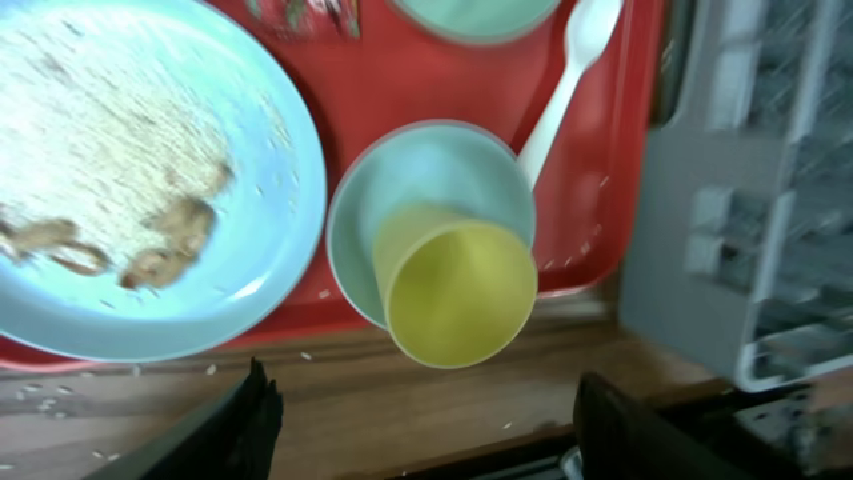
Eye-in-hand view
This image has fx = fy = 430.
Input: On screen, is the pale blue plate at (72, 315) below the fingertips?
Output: no
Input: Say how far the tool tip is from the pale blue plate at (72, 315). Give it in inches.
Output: ~8.9 in
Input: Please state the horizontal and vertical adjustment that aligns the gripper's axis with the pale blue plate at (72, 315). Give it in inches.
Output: left 7.3 in, down 2.4 in
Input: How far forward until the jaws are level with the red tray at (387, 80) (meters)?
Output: ~0.196 m
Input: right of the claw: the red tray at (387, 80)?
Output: no
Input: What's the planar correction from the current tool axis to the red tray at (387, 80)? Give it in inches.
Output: left 0.9 in, up 1.8 in
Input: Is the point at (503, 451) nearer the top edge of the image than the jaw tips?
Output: no
